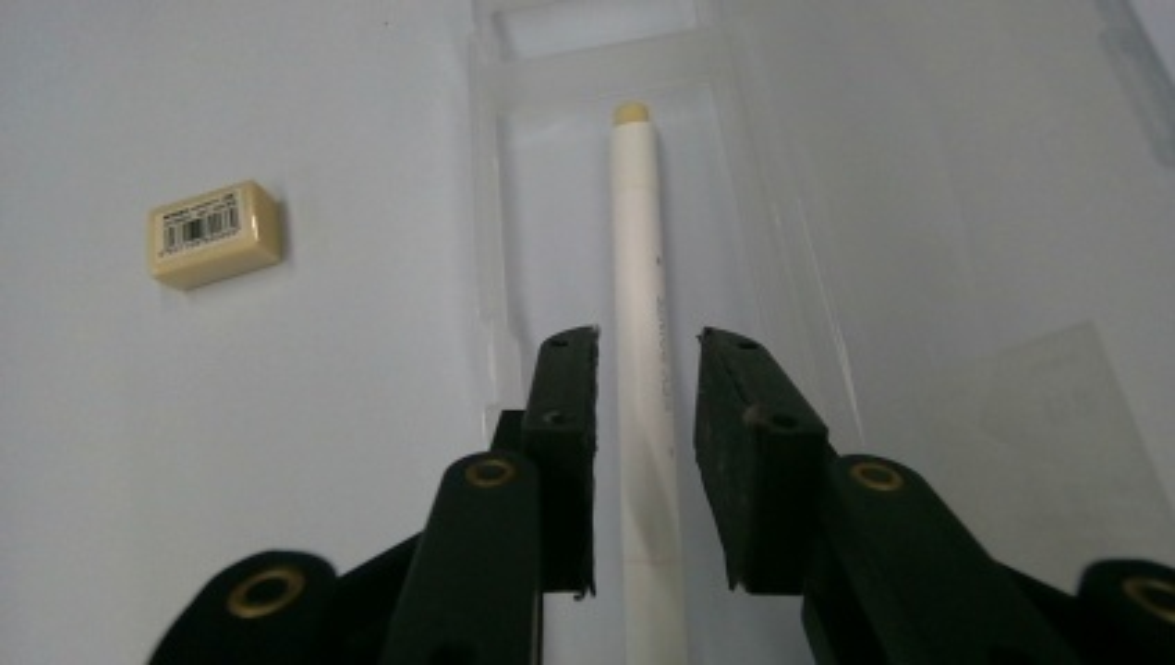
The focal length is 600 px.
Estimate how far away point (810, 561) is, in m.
0.075
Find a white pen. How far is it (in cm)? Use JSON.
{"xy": [644, 320], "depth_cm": 15.5}
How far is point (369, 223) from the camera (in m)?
0.179
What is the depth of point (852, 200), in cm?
16.2
